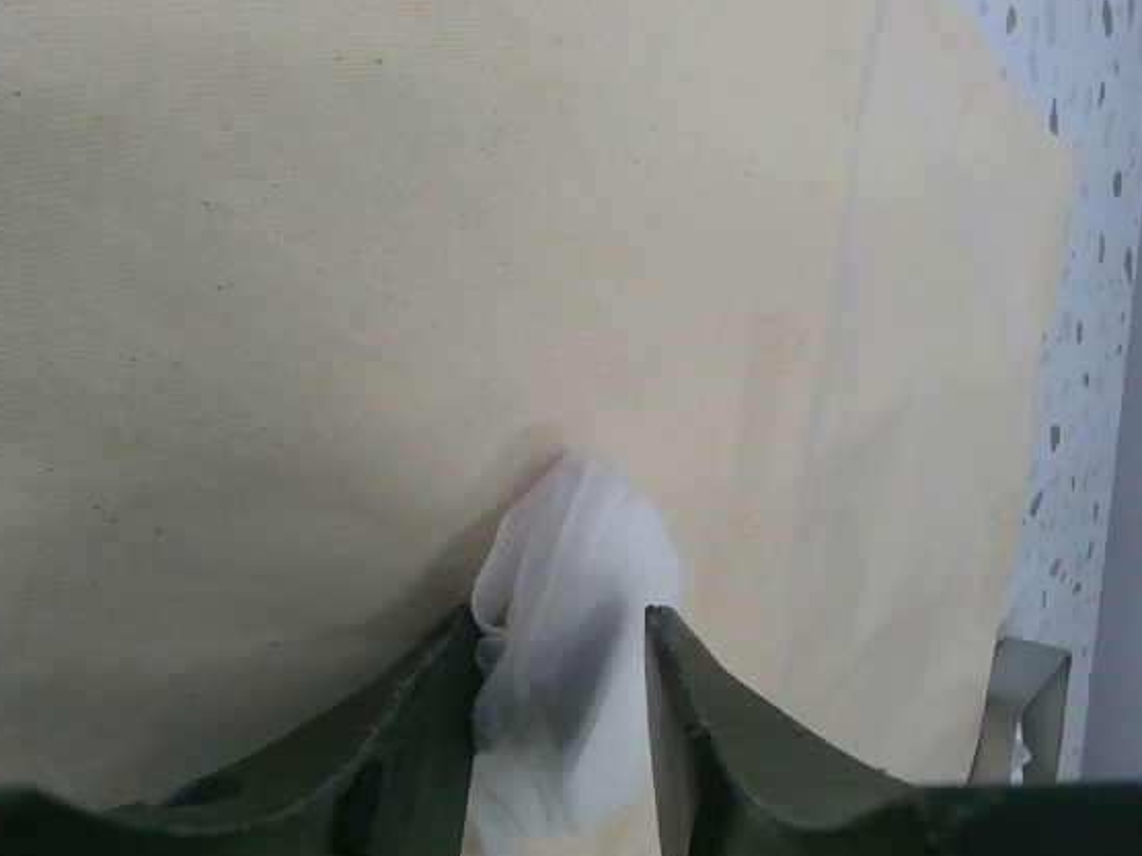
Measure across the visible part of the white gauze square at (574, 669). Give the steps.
True size ≈ 7.0 cm
Endpoints: (573, 833), (577, 455)
Size in pixels = √((577 − 573)² + (833 − 455)²) = 378 px
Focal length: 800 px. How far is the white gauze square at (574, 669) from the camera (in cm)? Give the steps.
Depth = focal length × true size / size in pixels = 800 × 7.0 / 378 = 14.8 cm
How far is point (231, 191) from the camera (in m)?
0.105
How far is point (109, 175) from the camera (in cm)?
9.5
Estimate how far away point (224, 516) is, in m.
0.111
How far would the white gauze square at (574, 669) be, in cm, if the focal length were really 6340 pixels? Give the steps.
Depth = focal length × true size / size in pixels = 6340 × 7.0 / 378 = 117.4 cm
